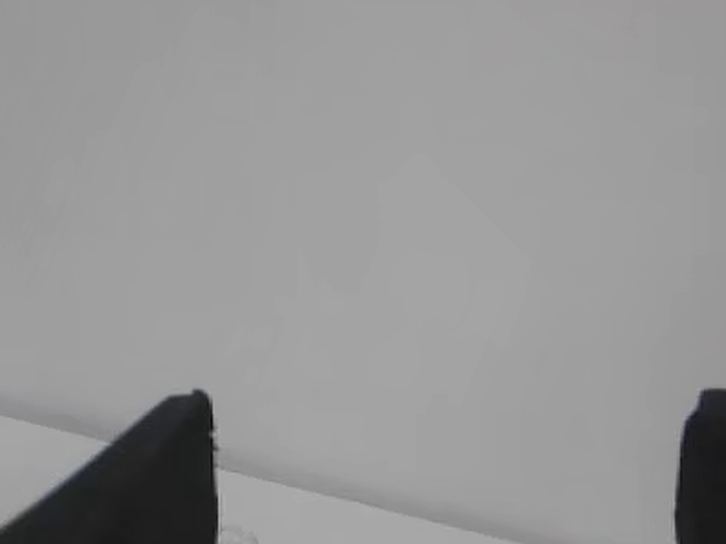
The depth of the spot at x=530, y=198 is 61.8 cm.
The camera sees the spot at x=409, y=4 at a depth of 56.9 cm.
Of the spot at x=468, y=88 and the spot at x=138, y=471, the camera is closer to the spot at x=138, y=471.
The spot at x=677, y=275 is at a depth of 62.1 cm.
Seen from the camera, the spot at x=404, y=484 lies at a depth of 76.3 cm.
